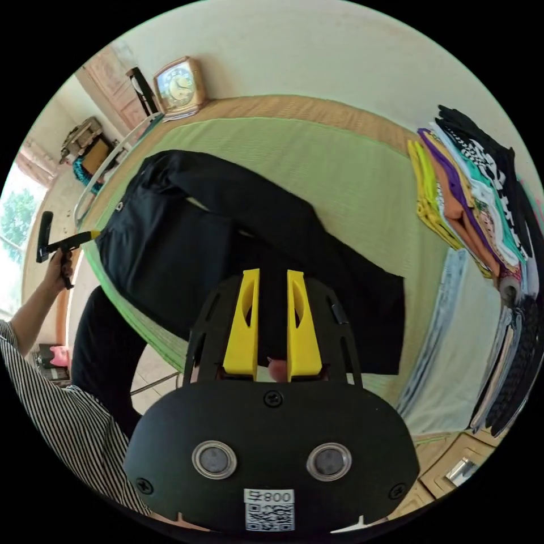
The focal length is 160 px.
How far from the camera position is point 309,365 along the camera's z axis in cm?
6.1

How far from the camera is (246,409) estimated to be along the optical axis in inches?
1.61

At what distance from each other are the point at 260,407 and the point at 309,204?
11.09 inches

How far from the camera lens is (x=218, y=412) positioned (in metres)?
0.04

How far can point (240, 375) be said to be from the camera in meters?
0.06

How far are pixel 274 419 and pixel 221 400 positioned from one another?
19 millimetres

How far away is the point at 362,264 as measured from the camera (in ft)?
0.76

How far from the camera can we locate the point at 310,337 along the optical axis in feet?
0.24

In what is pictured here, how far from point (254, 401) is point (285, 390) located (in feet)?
0.04

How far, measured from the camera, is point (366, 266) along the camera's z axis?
0.23 metres

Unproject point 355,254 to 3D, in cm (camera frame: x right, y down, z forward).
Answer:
(13.0, -3.7, 23.5)

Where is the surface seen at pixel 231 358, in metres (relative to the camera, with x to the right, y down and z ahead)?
(-0.019, 0.035, 0.062)

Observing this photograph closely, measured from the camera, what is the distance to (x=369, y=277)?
225mm

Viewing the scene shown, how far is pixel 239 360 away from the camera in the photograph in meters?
0.06

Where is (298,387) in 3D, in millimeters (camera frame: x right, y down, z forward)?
(8, 38, 47)
